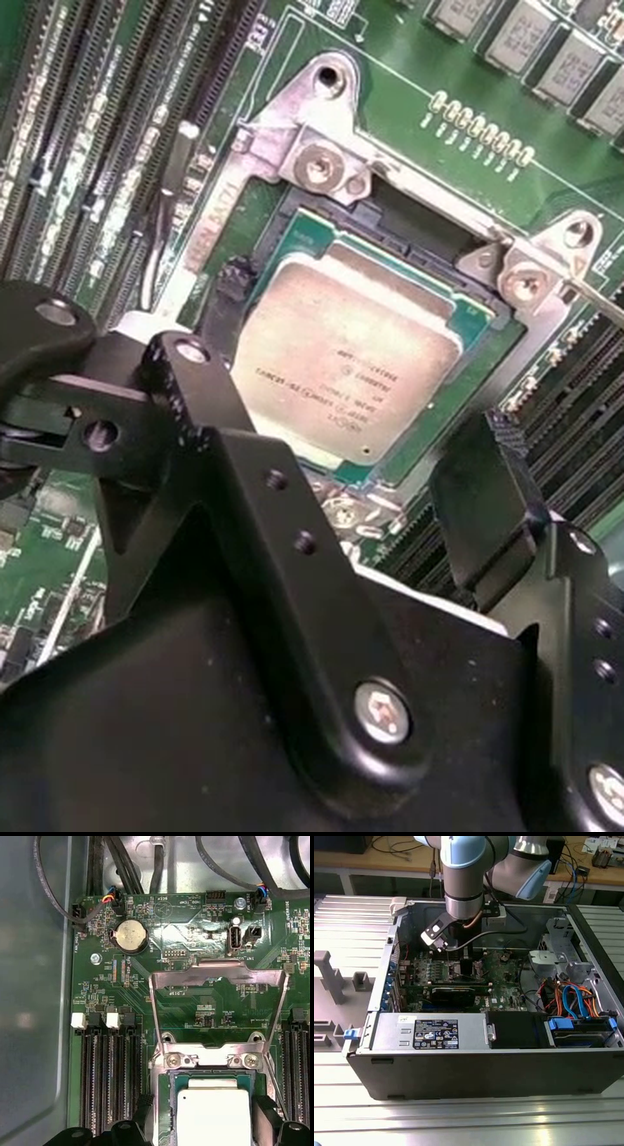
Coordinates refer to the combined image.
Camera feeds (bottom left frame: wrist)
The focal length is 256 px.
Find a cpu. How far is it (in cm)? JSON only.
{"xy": [211, 1116], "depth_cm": 14.7}
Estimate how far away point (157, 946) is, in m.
0.167
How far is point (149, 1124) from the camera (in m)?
0.120
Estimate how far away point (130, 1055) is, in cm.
15.7
